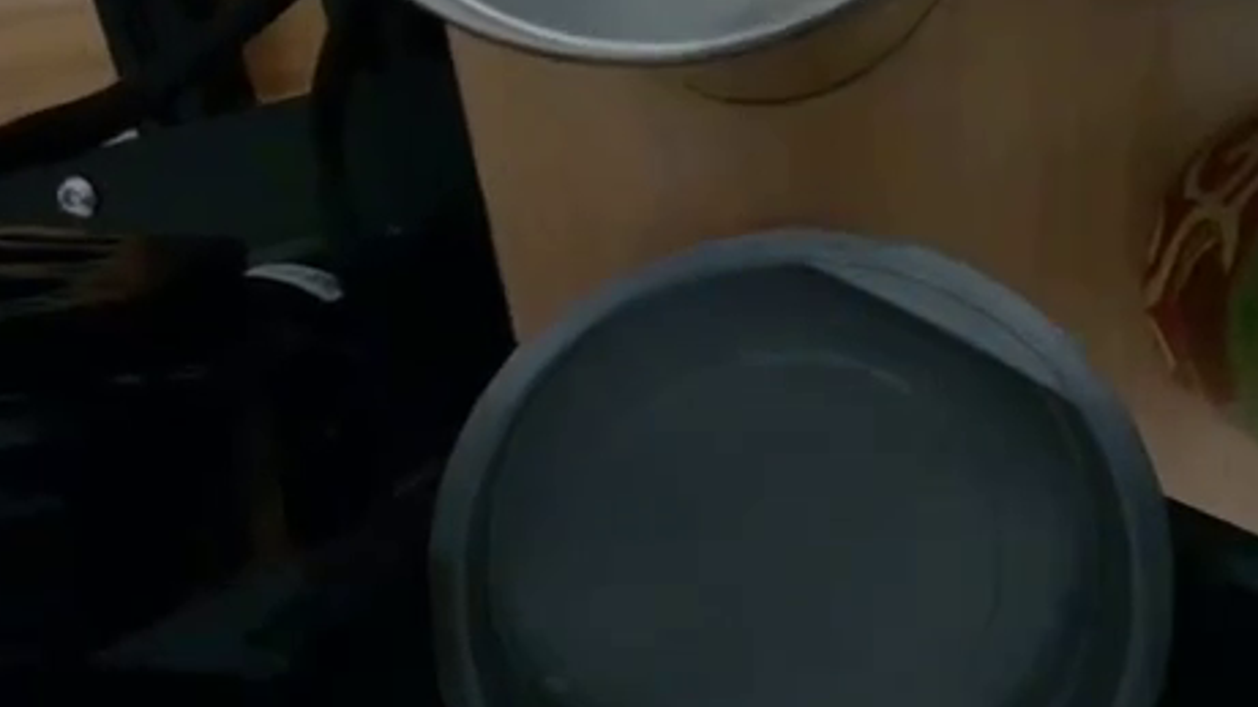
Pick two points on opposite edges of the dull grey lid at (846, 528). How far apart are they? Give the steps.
True size ≈ 6.4 cm
Endpoints: (437, 528), (1163, 528)
Size in the image = 1163 - 437 = 726 px
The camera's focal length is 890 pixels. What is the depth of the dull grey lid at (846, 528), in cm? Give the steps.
Distance from the camera = focal length × true size / size in the image = 890 × 6.4 / 726 = 7.8 cm
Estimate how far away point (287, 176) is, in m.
0.196
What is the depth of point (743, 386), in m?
0.084
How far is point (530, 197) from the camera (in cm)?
17.2
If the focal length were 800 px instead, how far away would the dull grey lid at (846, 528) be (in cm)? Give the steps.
Distance from the camera = focal length × true size / size in the image = 800 × 6.4 / 726 = 7.1 cm
